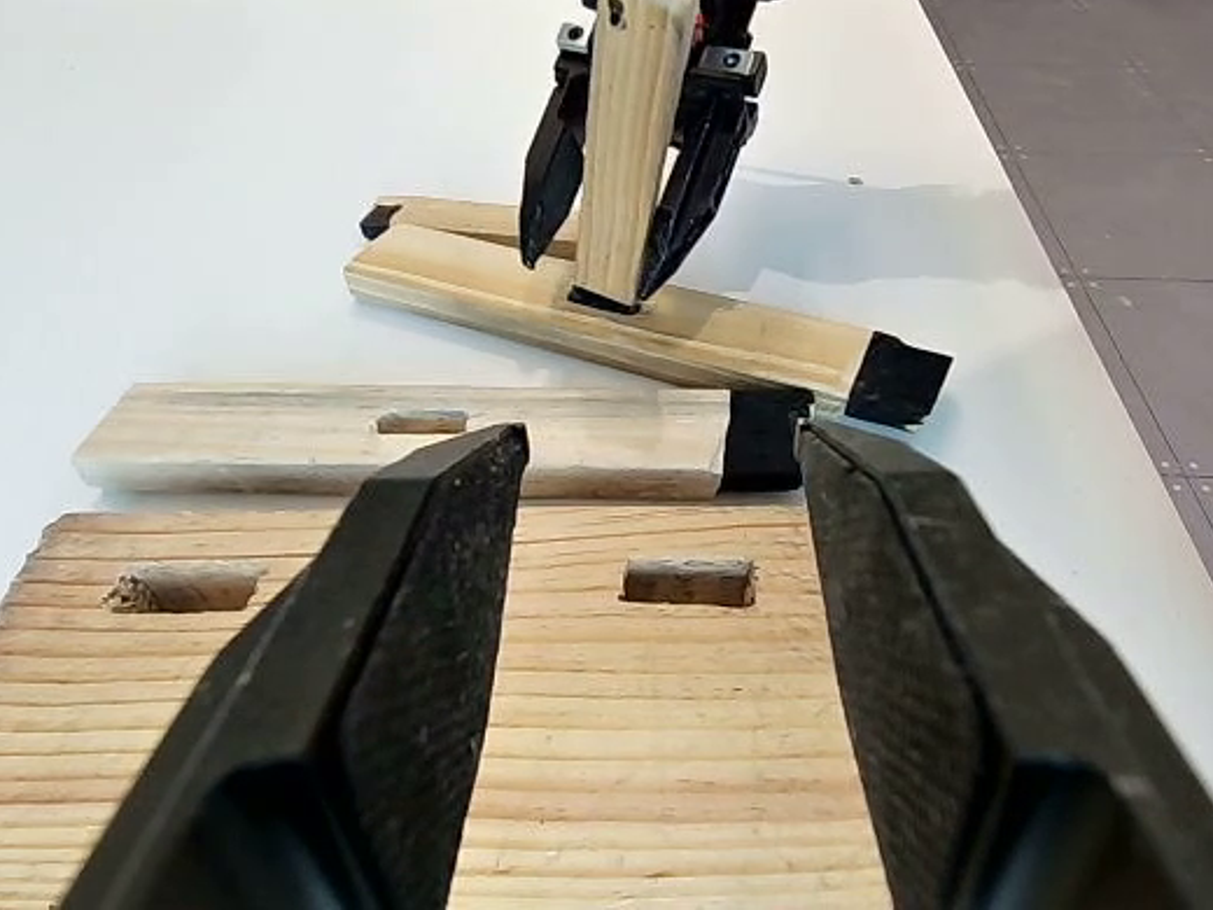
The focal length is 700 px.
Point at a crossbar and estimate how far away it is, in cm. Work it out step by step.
Pixel: (635, 92)
Opposite edges: (585, 126), (667, 143)
Apparent size = √((667 − 585)² + (143 − 126)²) = 84 px
Physical size ≈ 2.7 cm
Distance from the camera = focal length × physical size / apparent size = 700 × 2.7 / 84 = 22.5 cm
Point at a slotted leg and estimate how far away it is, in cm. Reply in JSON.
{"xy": [763, 339], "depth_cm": 26.4}
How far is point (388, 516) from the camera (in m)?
0.07
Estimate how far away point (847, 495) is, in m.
0.08
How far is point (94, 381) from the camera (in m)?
0.28
